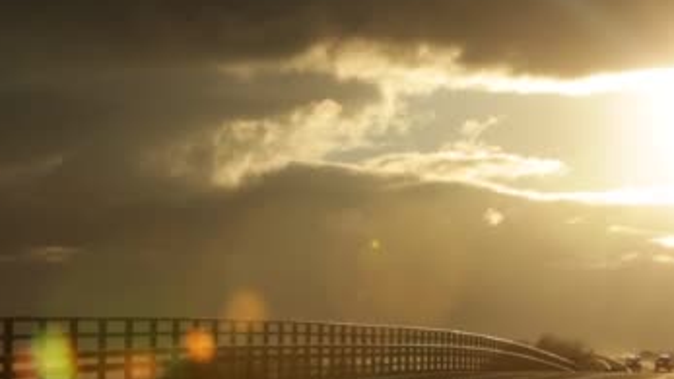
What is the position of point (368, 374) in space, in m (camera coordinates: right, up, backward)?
(0.95, -5.63, -49.54)

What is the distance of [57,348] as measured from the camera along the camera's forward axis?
2994 cm

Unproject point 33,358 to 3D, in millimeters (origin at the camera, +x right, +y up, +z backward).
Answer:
(-5300, -2964, -28777)

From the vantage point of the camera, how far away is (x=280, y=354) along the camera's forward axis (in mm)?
42135

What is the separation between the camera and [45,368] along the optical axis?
29.1 metres

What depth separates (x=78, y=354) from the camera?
30560 millimetres

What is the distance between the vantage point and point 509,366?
77644 millimetres

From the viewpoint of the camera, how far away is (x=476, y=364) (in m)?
69.4

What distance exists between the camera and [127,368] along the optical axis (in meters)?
32.9

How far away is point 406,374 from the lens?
5261 centimetres

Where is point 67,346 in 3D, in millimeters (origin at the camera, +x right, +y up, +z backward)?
(-4981, -2911, -30325)

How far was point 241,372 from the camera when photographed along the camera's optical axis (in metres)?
39.8
